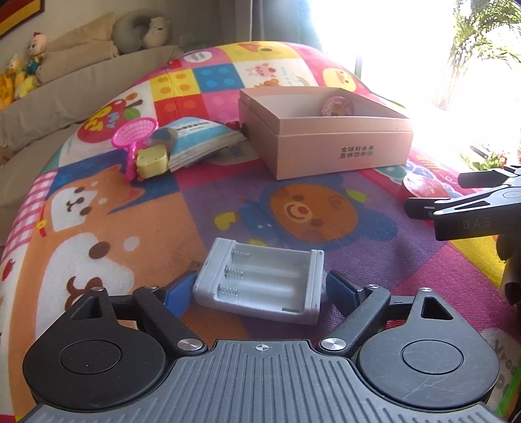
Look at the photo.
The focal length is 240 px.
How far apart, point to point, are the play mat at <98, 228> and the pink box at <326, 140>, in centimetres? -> 24.6 centimetres
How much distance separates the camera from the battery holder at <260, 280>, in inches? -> 5.4 inches
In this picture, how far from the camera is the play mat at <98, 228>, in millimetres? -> 198 millimetres
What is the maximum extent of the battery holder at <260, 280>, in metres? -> 0.068 metres
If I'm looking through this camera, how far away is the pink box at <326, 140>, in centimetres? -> 23.7 centimetres
